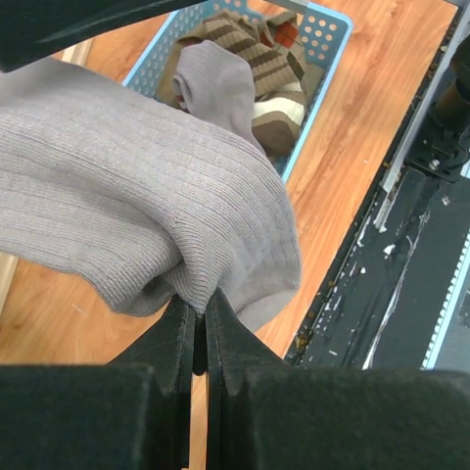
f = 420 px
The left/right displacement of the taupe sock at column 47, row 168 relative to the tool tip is 44 millimeters left.
